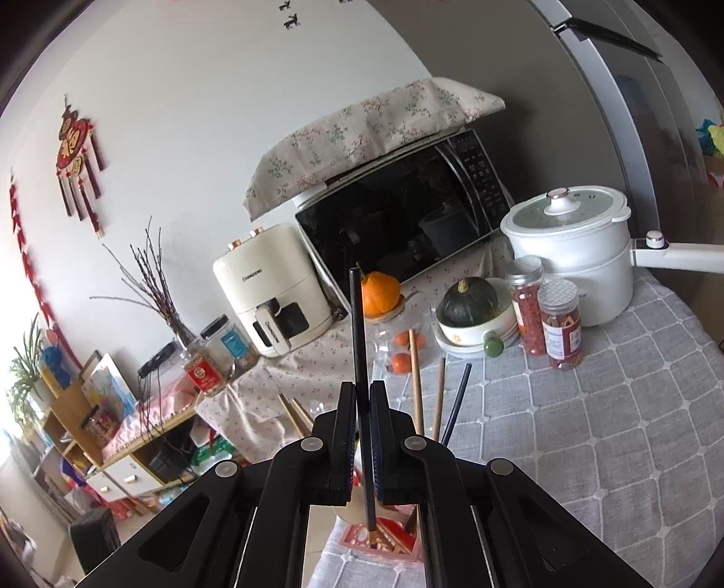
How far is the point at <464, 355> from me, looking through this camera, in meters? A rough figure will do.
0.44
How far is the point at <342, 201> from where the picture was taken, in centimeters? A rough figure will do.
51
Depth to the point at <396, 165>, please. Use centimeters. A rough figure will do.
49
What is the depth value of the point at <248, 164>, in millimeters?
713
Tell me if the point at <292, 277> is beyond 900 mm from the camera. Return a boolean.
false
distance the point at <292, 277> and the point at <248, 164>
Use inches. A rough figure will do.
17
